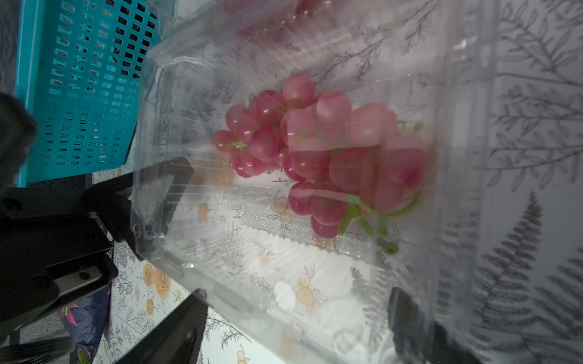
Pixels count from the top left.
1. Point (502,105) — depth? No need to be exact.
approx. 89 mm
2. Depth of point (79,89) from the viewer? No need to be exact.
approx. 241 mm
3. Work out how far point (414,278) is from the camera's viewpoint. No need to be exact.
approx. 106 mm
4. Tell me the distance between the camera and point (119,147). No need to be exact.
approx. 315 mm
5. Estimate the camera's range to point (454,61). No need to be exact.
approx. 99 mm
6. In this picture, how far from the camera is point (384,239)? No need to be exact.
approx. 114 mm
